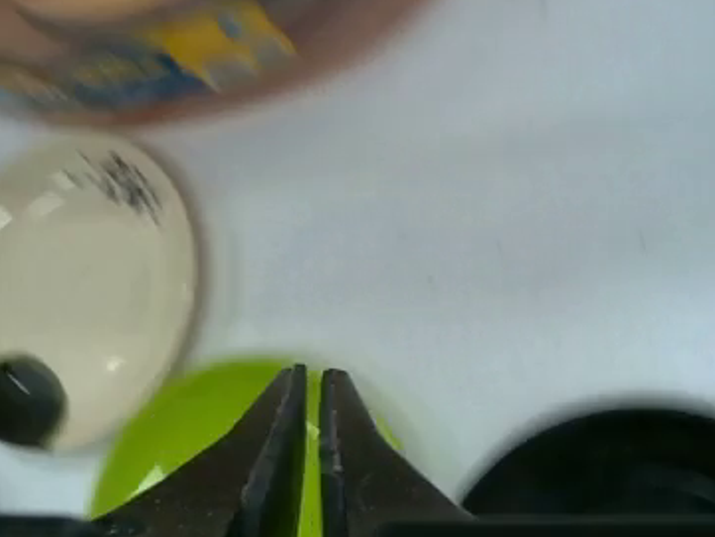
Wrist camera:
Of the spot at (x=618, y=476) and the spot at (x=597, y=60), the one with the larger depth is the spot at (x=597, y=60).
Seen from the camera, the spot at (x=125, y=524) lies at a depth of eight centimetres.
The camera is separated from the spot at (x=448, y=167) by thirty-two centimetres.
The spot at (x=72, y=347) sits thirty-six centimetres from the camera.
